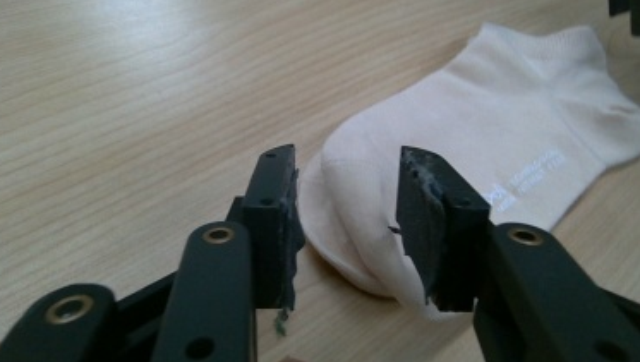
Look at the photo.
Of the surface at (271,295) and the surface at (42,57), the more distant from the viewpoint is the surface at (42,57).
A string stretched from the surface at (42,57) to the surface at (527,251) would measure 20.1 centimetres.
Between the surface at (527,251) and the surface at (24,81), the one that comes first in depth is the surface at (527,251).
